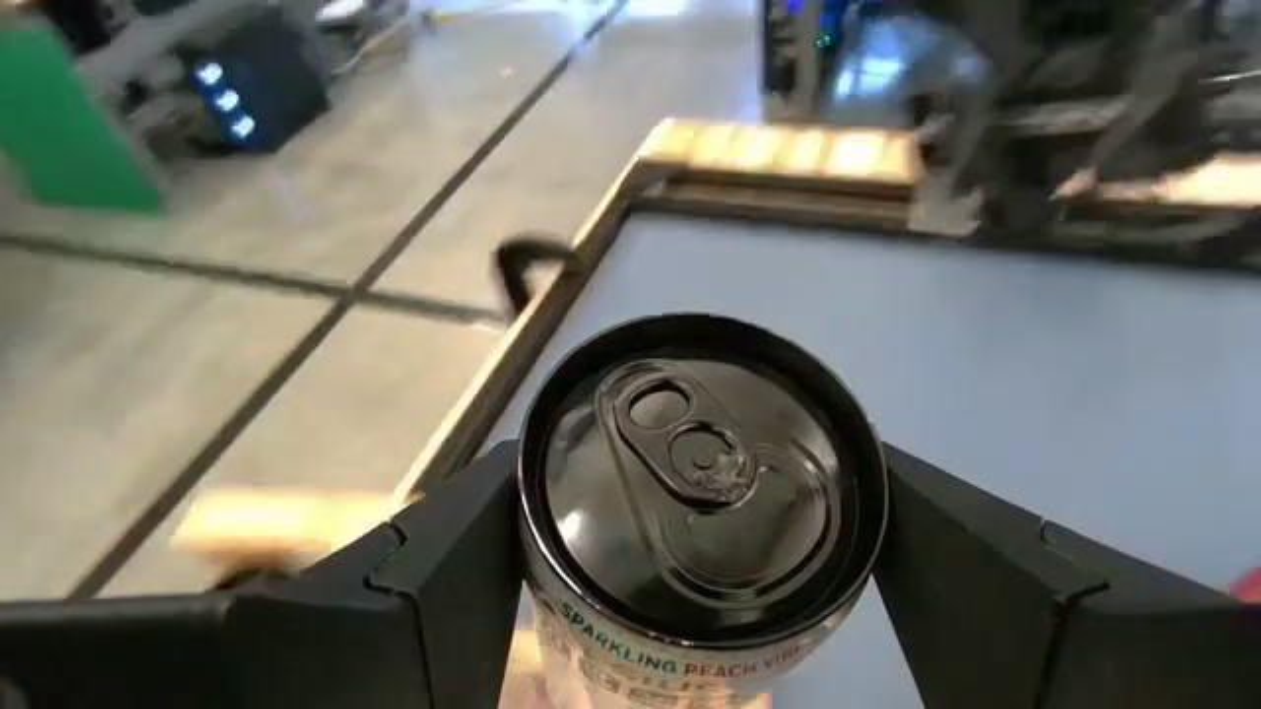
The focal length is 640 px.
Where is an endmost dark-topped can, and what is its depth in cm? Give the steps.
Pixel: (706, 483)
Edge pixels: (523, 513), (888, 508)
Size in the image = sqrt((888 - 523)**2 + (513 - 508)**2) = 365 px
Actual size ~ 5.2 cm
Distance = focal length * actual size / size in the image = 640 * 5.2 / 365 = 9.1 cm
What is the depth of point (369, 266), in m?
2.418
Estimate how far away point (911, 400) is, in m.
0.470
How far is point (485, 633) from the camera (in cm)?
7.9
